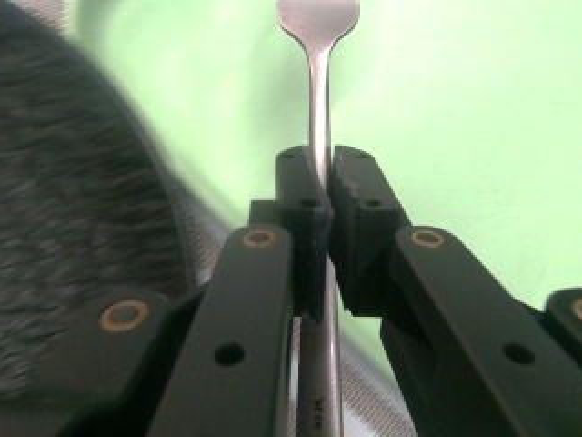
I want the depth gap: how far behind the fork at (x=319, y=82) is the tray at (x=499, y=119)?

Approx. 2.1 inches

The blurred dark plate at (x=8, y=208) is how far from the camera?

Approx. 4.7 inches

Which is nearest the camera out of point (x=581, y=310) and point (x=251, y=179)?

Point (x=581, y=310)

Estimate how far from the lens point (x=279, y=266) is.

Approx. 2.8 inches

Compute the depth of point (x=430, y=215) in camera coordinates.

Approx. 6.2 inches

What's the camera depth reading for point (x=557, y=330)?

Approx. 2.4 inches

Point (x=299, y=53) and point (x=66, y=57): which of them is farther from the lens?

Point (x=299, y=53)

